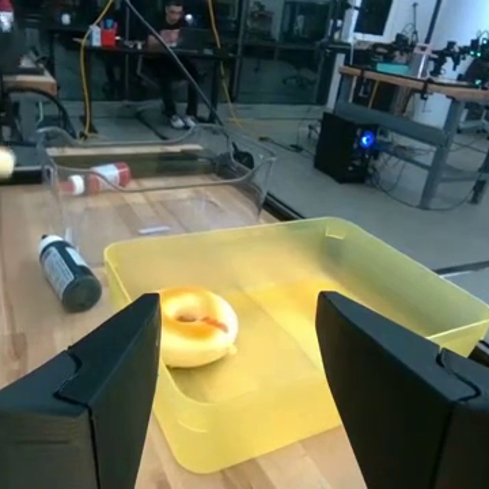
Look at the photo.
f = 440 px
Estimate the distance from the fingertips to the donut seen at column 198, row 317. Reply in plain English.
The donut seen at column 198, row 317 is 0.253 m away.
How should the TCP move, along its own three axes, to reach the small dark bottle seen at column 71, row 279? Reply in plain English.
It's 0.127 m to the left, 0.106 m down and 0.244 m forward in the gripper's frame.
